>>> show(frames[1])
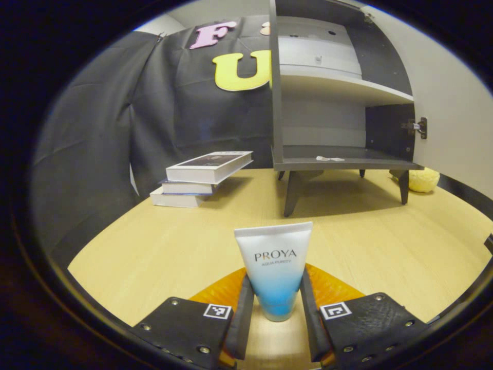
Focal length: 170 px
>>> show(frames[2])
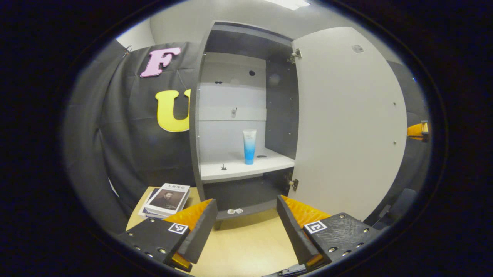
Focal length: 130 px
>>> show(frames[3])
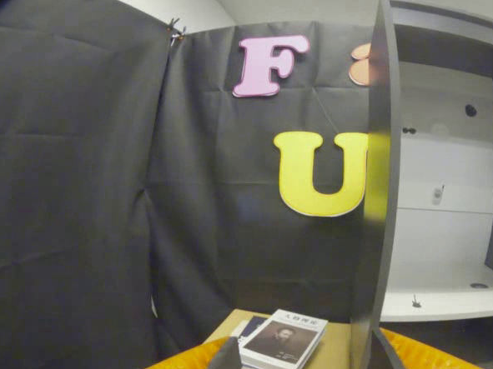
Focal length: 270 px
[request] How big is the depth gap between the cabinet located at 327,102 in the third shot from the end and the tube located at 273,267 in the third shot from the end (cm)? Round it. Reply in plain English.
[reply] 36cm, approximately.
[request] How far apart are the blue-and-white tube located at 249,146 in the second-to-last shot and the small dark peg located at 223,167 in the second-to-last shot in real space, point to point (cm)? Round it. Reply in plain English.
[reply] Around 12cm.
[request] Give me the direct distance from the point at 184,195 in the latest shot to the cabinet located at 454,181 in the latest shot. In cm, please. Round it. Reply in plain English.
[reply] Straight line: 91cm.
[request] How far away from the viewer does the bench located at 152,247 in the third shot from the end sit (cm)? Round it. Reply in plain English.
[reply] Its depth is about 29cm.
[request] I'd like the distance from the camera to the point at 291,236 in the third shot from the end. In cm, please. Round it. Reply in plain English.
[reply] It's roughly 9cm from the lens.
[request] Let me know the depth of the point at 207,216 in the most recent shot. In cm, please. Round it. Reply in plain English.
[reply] About 100cm from the camera.
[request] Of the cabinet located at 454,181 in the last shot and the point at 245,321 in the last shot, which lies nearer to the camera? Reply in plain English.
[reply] It's the cabinet located at 454,181 in the last shot.
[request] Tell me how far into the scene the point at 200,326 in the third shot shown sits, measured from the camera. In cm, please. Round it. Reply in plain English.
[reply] 98cm.
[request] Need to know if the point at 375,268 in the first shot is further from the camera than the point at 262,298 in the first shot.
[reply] Yes
